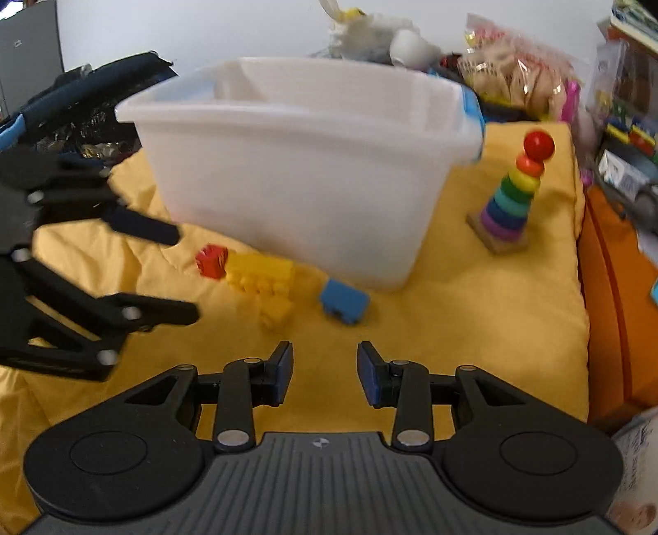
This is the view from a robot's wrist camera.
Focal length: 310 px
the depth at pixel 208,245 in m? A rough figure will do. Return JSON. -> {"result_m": 0.23}
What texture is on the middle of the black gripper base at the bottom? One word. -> Ridged
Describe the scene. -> A white plastic bin sits on a yellow cloth surface, with a few toy blocks in front of it and a rainbow stacking toy to its right. Black gripper parts show at the bottom and another black gripper reaches in from the left. Assorted bags and other items clutter the background.
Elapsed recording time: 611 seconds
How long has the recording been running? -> 611 seconds
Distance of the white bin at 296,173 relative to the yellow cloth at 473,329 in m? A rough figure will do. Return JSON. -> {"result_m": 0.16}
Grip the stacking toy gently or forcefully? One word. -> Gently
